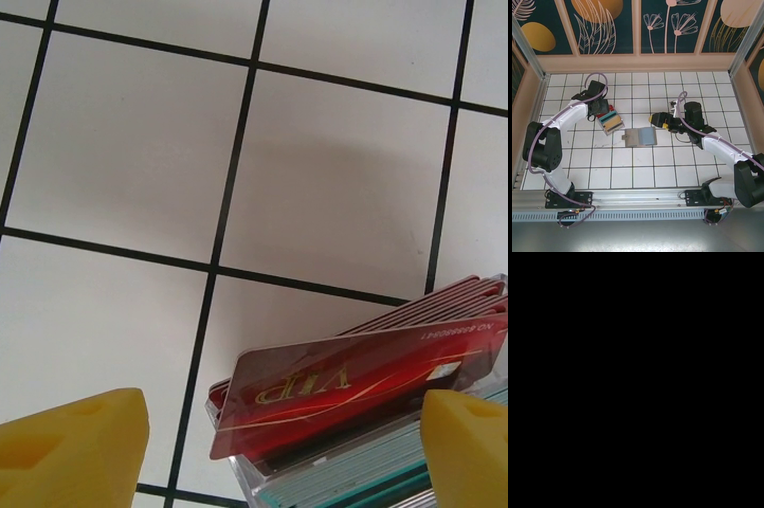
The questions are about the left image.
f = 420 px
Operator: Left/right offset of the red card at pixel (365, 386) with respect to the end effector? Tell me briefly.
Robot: 24 mm right or so.
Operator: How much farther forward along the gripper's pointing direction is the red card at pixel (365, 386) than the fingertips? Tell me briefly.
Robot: It's 23 mm.
